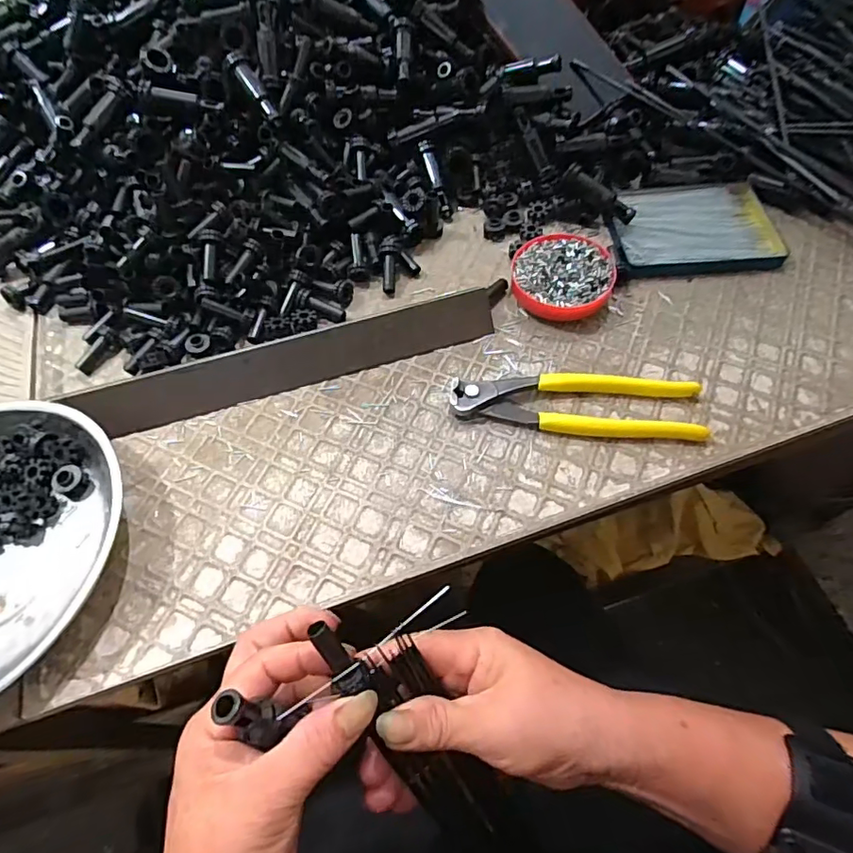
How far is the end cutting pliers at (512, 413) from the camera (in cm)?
36.6
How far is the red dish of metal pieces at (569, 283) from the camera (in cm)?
41.3
